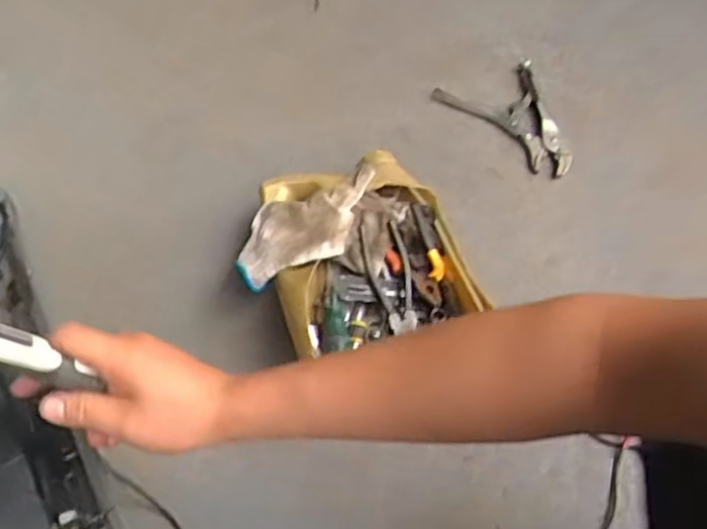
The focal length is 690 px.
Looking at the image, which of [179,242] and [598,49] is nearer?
[179,242]

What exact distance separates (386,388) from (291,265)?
0.36m

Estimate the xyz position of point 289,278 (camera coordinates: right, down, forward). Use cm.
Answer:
(-7.1, 1.5, 76.2)

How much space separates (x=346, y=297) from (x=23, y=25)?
2.338 feet

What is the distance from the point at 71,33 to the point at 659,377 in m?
1.04

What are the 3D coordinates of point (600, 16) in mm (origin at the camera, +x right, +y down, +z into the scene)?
(406, -408, 1139)

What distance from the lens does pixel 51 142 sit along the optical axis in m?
0.94

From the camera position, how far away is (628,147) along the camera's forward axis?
1.01 m

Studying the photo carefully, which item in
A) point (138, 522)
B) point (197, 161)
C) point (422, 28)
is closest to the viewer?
point (138, 522)

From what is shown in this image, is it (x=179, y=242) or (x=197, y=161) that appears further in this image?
(x=197, y=161)

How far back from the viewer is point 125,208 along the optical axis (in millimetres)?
960

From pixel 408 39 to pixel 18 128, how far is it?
0.59 metres

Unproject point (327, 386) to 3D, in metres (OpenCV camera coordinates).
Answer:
(-0.016, 0.073, 0.417)

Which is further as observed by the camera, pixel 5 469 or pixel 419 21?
pixel 419 21

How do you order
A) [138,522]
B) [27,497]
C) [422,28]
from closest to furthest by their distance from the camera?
1. [27,497]
2. [138,522]
3. [422,28]

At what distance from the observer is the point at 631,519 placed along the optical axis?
705 millimetres

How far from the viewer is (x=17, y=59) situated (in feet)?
3.52

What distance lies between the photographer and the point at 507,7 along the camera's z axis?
1.10 metres

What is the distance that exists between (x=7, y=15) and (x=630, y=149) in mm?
964

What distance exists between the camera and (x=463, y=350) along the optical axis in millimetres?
397

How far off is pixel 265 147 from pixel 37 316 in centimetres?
43.9

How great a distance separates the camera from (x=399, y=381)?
0.41 metres

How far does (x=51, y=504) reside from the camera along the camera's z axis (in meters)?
0.46
